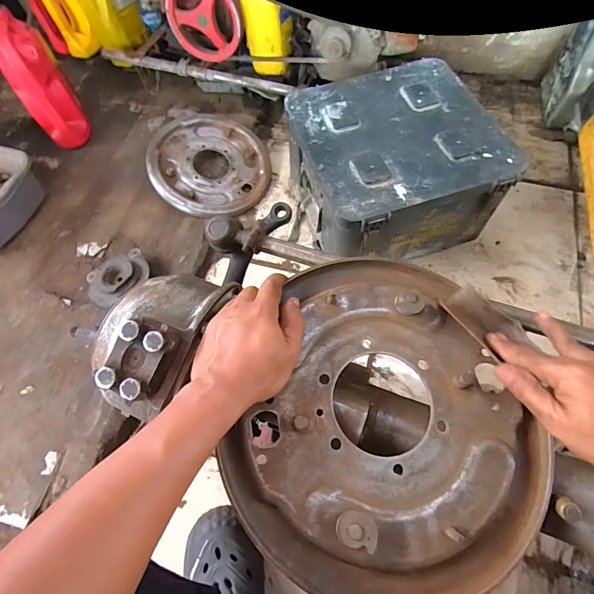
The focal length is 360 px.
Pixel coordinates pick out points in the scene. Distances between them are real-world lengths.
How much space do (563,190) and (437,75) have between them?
43.0 cm

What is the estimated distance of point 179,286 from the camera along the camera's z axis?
0.396 meters

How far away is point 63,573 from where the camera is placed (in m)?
0.201

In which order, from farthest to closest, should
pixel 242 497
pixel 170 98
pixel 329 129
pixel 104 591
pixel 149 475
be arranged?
pixel 170 98
pixel 329 129
pixel 242 497
pixel 149 475
pixel 104 591

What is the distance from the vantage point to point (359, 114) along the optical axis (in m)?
0.700

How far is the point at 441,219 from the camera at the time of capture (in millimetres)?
706

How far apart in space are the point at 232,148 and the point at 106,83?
1.570ft

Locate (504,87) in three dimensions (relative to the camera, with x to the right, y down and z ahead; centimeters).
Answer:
(59.1, -59.7, 100.3)

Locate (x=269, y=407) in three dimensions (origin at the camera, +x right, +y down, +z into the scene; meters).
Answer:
(-0.025, 0.102, 0.338)

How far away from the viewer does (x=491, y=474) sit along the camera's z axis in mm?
317

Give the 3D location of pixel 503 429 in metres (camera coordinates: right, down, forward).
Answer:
(0.189, 0.121, 0.335)

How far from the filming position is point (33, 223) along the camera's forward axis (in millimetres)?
852

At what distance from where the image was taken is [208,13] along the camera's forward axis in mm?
769

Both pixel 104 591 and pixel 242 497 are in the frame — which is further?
pixel 242 497

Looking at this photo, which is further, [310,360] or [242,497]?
[310,360]

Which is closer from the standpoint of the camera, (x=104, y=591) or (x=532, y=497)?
(x=104, y=591)

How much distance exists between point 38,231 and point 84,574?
86.1 cm

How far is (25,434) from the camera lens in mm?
657

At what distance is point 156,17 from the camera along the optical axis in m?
0.905

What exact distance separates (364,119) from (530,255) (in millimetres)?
477

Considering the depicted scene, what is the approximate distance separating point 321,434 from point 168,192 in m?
0.682

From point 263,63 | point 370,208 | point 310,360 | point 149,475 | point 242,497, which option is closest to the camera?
point 149,475

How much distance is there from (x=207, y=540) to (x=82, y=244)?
673 mm
